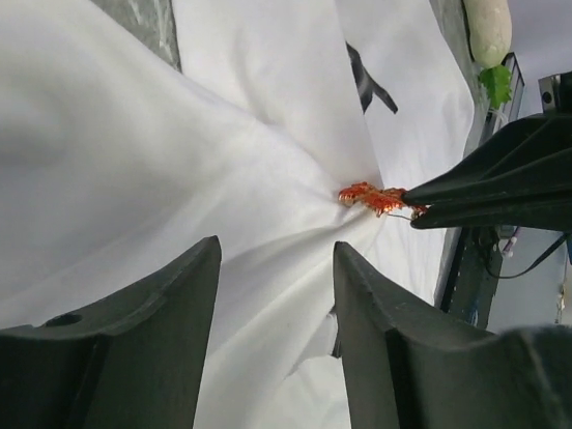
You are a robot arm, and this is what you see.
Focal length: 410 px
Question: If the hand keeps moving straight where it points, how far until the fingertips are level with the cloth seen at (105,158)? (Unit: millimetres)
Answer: 54 mm.

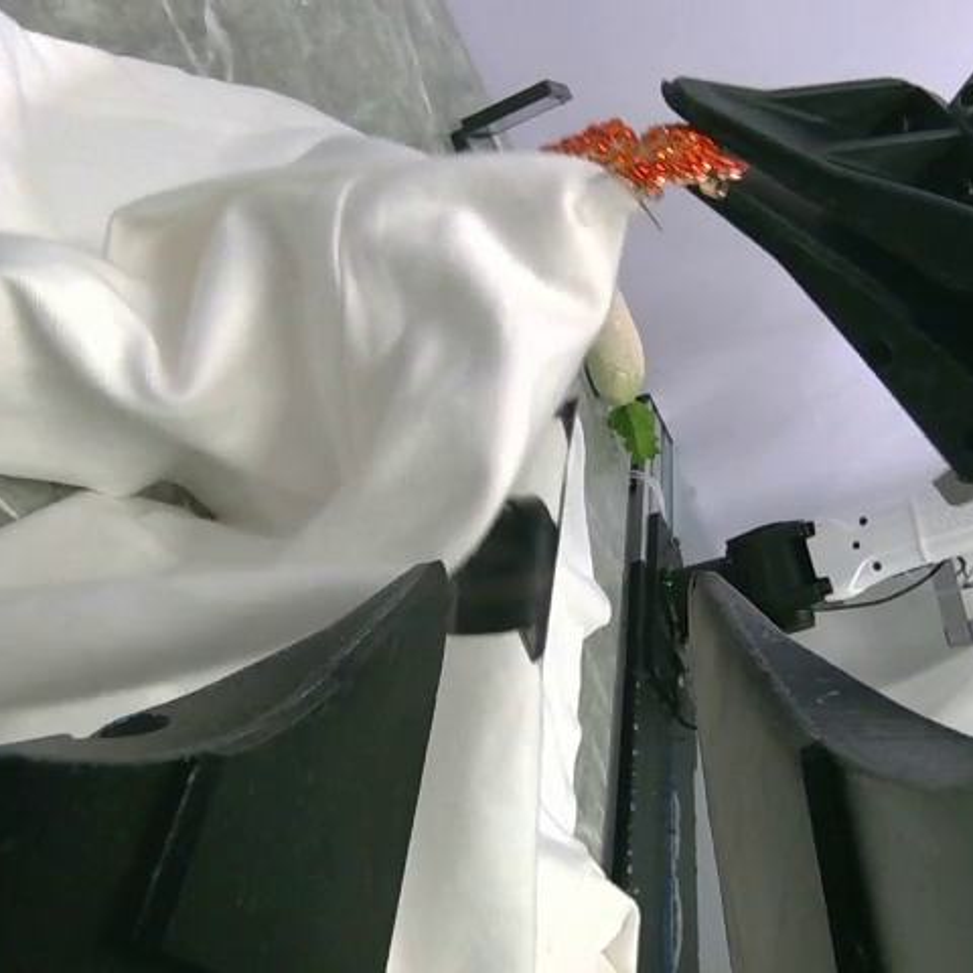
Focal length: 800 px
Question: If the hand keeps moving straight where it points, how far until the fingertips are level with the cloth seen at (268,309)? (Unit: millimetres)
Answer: 70 mm.

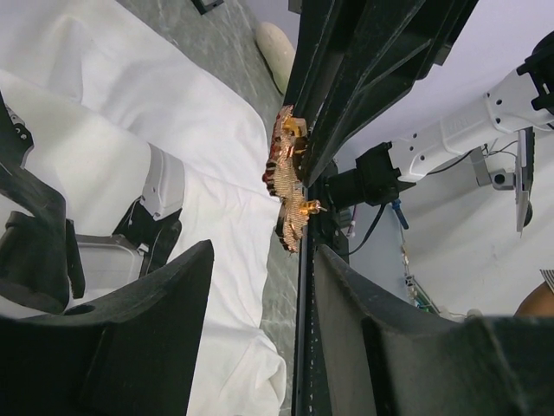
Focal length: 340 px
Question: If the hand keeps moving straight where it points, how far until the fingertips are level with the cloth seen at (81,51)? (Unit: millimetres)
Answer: 185 mm.

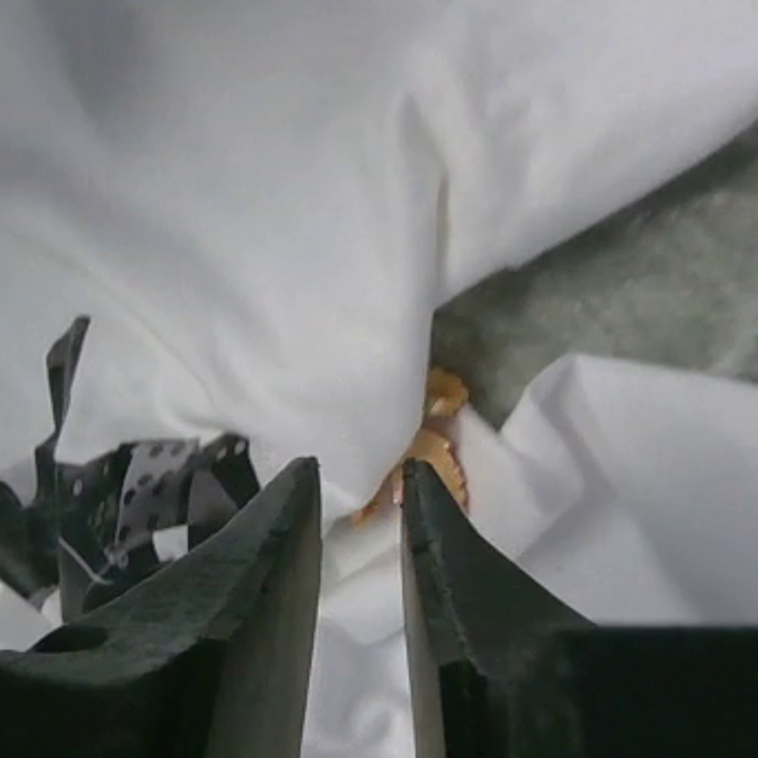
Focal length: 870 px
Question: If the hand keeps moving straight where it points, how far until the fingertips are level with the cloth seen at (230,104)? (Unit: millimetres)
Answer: 110 mm.

